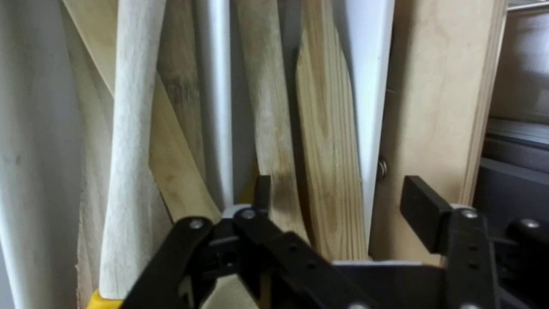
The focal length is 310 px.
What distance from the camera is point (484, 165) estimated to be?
19.9 centimetres

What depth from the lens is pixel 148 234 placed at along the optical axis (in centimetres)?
14.1

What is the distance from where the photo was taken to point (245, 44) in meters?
0.172

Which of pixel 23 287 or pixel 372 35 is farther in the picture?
pixel 372 35

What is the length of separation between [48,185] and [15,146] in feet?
0.103

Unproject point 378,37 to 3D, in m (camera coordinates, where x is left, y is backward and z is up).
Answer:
(-0.060, -0.182, 0.068)

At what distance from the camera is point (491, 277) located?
8.0 centimetres

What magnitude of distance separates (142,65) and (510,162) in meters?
0.224

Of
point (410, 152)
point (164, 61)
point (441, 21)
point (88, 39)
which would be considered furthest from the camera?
point (410, 152)

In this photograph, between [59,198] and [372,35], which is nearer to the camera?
[59,198]

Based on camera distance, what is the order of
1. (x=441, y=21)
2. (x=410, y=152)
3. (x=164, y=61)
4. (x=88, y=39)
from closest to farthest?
1. (x=88, y=39)
2. (x=164, y=61)
3. (x=441, y=21)
4. (x=410, y=152)

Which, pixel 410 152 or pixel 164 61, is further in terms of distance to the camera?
pixel 410 152

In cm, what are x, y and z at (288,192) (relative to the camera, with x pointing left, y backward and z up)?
(-0.8, -18.8, -2.2)

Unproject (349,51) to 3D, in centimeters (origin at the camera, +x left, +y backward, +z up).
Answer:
(-4.6, -19.8, 6.6)

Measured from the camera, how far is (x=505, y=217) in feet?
0.609

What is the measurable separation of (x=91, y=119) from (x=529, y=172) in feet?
0.789

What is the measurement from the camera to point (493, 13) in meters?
0.158

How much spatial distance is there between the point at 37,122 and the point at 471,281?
0.184m

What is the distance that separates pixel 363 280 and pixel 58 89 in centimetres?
16.3

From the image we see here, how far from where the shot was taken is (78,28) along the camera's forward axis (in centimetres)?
12.8

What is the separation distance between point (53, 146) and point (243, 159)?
0.099 m

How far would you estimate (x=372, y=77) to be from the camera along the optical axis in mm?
187

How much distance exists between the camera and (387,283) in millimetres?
87
